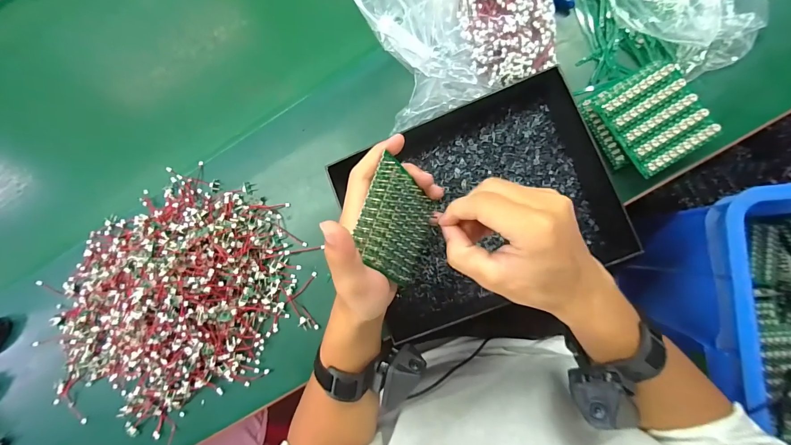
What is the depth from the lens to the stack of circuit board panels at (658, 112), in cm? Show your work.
Edge pixels: (603, 150), (695, 93)
Real size parallel to the image plane ≈ 11.1 cm
Apparent size = √((695 - 603)² + (150 - 93)²) = 108 px
Focal length ≈ 360 px
Distance from the camera = focal length × real size / apparent size = 360 × 11.1 / 108 = 37.0 cm
